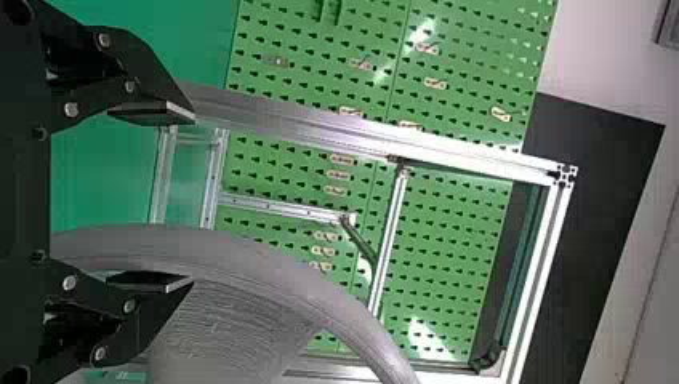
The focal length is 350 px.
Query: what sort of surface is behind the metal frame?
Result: it's mostly a green perforated panel with rows of small dark holes.
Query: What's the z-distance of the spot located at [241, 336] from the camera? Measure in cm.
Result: about 18.0 cm
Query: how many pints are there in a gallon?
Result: 8 pints
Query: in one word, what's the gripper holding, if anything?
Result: nothing
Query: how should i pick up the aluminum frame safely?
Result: grip a solid bar and lift slowly
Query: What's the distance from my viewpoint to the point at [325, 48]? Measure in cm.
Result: about 104.6 cm
